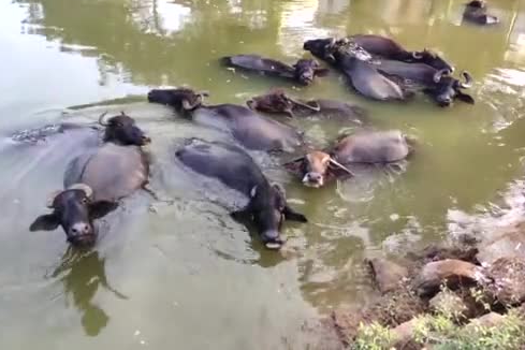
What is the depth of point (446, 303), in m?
4.418
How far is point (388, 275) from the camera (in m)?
4.980
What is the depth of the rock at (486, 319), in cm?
398.8
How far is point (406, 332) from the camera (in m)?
4.105
